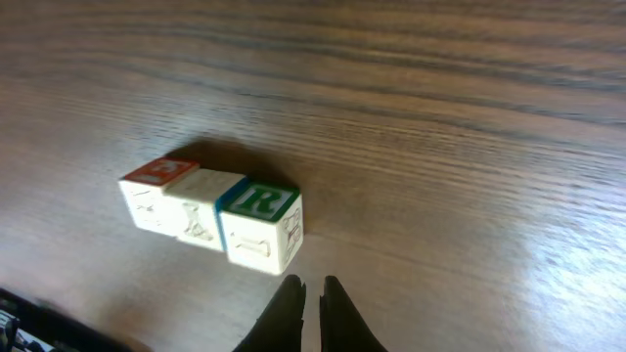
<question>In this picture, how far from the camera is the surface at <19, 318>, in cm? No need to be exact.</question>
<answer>41</answer>
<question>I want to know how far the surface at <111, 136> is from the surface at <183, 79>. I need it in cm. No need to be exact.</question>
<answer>8</answer>
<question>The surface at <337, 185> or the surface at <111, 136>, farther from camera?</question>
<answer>surface at <111, 136></answer>
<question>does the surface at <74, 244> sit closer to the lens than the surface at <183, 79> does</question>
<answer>no</answer>
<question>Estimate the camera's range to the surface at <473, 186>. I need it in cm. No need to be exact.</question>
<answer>13</answer>
